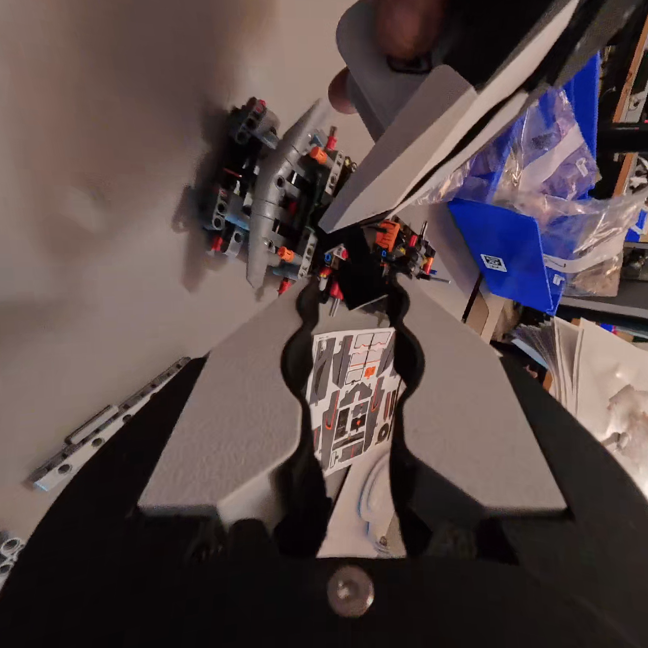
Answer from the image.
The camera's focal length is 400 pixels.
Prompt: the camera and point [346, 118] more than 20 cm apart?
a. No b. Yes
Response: b. Yes

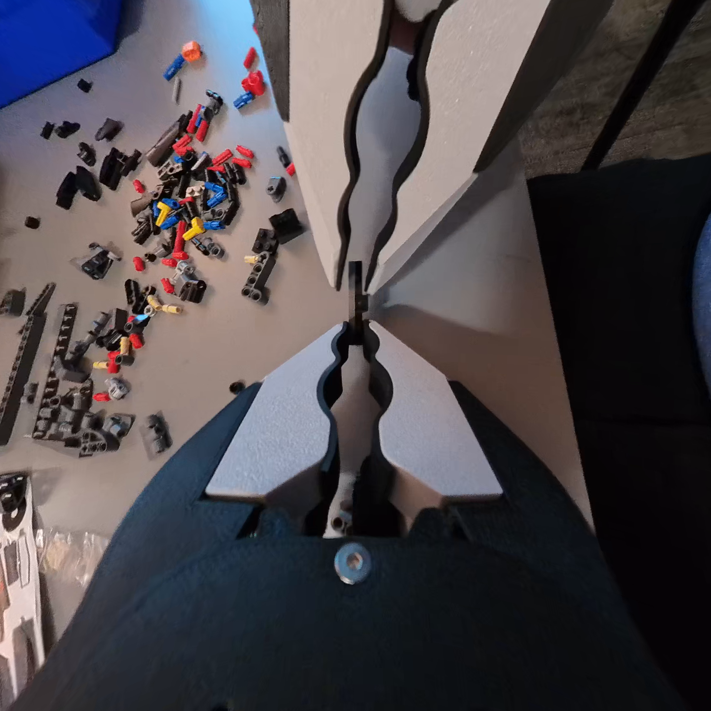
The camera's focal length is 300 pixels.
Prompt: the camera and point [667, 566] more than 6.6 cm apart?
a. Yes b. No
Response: a. Yes

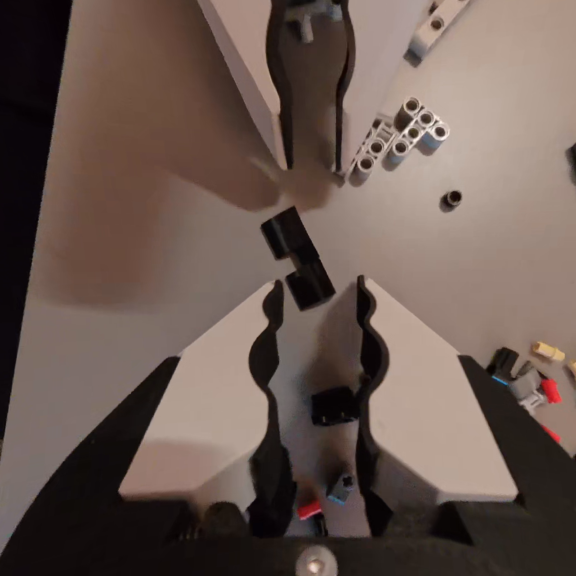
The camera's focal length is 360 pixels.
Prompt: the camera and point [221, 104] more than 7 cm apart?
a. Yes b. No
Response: a. Yes

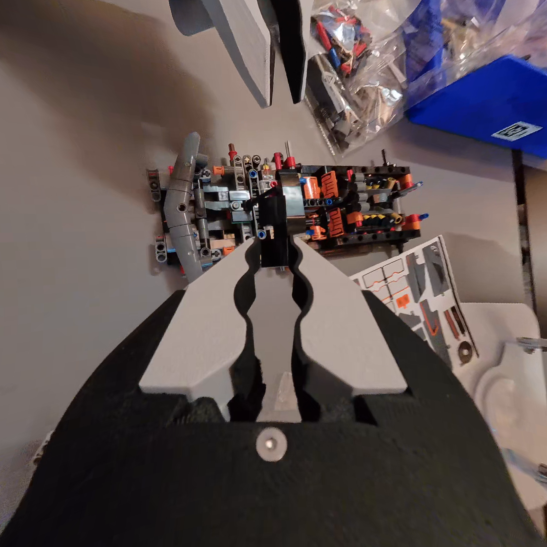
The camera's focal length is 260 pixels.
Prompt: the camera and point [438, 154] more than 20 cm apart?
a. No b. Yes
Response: b. Yes

